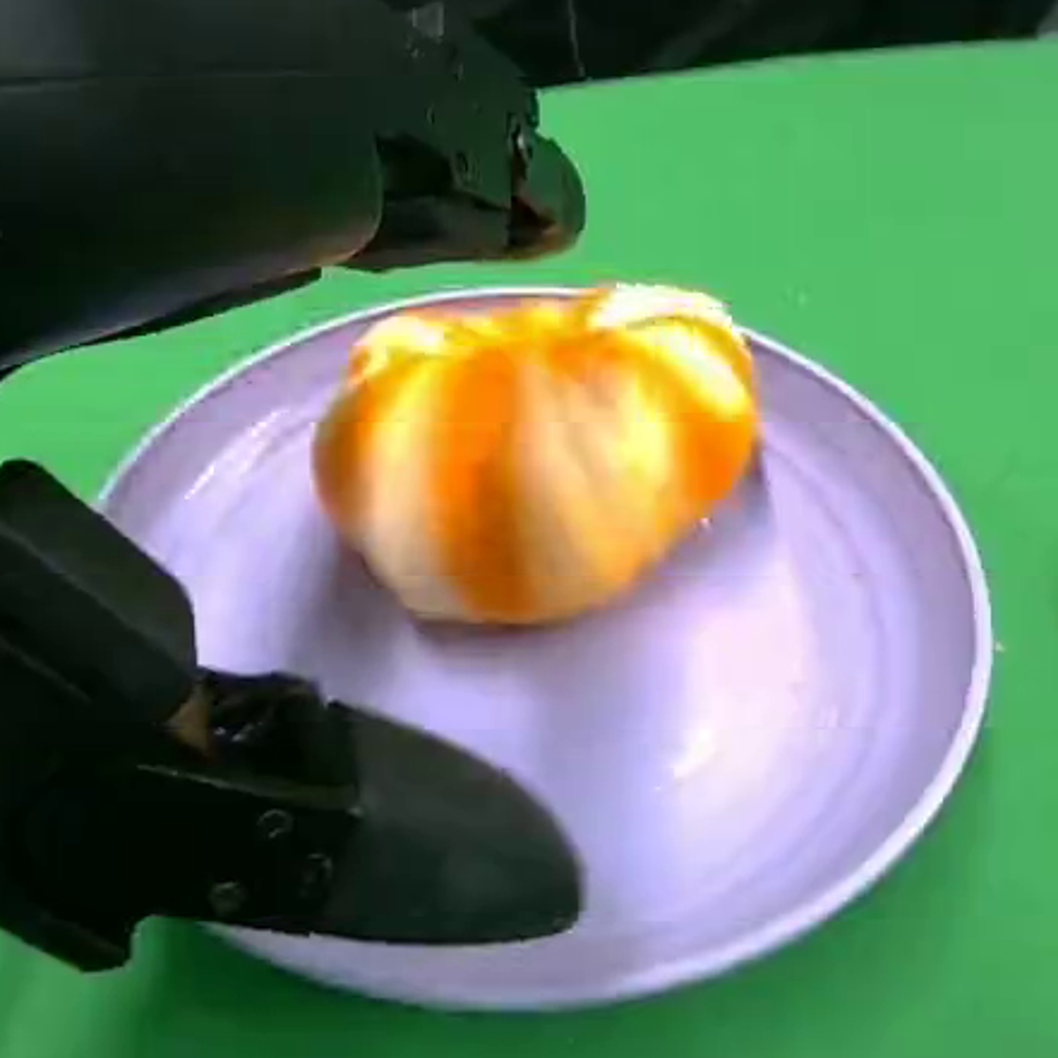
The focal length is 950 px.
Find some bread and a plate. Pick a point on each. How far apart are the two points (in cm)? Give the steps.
Bread: at (543, 442), depth: about 19.2 cm
Plate: at (819, 742), depth: about 18.8 cm
Gap in the image plane: about 8.1 cm
Depth gap = 19.2 - 18.8 = 0.4 cm
Total distance = sqrt(gap in the image plane^2 + depth gap^2) = sqrt(8.1^2 + 0.4^2) = 8.1 cm
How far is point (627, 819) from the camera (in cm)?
18.2
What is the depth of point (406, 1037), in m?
0.16
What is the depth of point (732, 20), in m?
0.72
